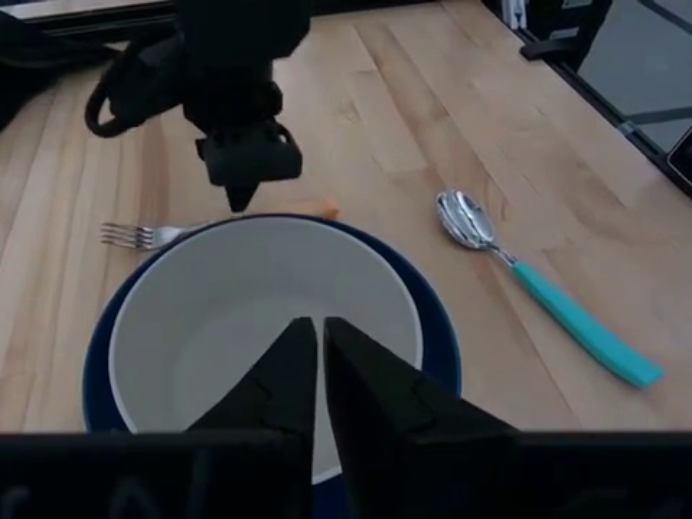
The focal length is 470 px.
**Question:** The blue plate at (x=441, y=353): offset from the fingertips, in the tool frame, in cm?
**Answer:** Right: 7.1 centimeters / down: 6.7 centimeters / forward: 10.9 centimeters.

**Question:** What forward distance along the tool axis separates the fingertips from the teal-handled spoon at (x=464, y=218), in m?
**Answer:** Around 0.260 meters.

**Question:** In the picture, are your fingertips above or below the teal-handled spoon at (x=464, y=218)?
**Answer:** Below.

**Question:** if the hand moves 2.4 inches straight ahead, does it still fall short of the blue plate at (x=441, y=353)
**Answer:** Yes.

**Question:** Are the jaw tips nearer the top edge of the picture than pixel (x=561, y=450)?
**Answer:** Yes.

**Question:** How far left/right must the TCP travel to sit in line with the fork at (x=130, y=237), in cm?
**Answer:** Left: 13.6 centimeters.

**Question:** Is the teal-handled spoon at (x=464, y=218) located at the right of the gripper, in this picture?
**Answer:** Yes.

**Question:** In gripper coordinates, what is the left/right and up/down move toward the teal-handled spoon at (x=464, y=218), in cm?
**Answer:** Right: 13.3 centimeters / down: 3.5 centimeters.

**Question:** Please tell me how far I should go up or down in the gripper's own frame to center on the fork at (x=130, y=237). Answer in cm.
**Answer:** Down: 5.5 centimeters.

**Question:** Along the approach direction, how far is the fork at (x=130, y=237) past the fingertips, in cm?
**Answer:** Around 27.4 centimeters.

